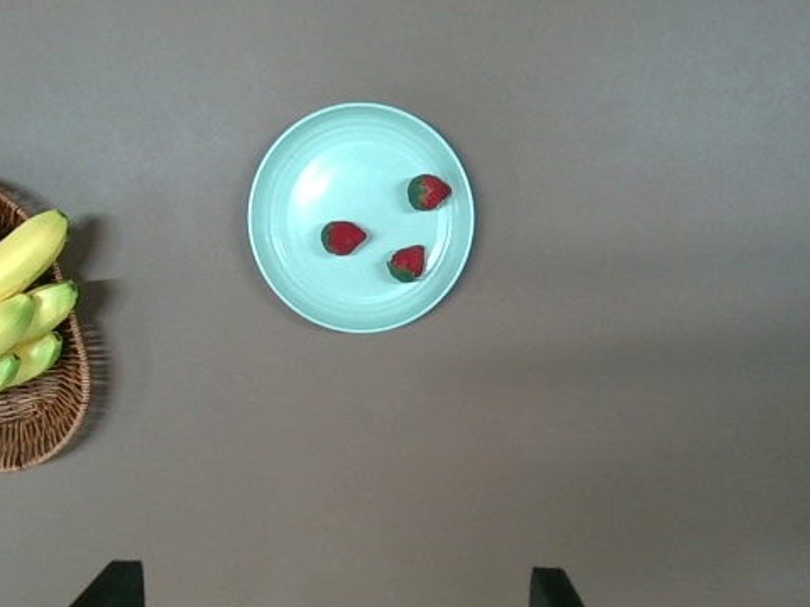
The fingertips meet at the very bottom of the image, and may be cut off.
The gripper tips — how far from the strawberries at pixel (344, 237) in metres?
roughly 0.442 meters

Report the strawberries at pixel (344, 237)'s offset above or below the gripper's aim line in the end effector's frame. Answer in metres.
0.130 meters up

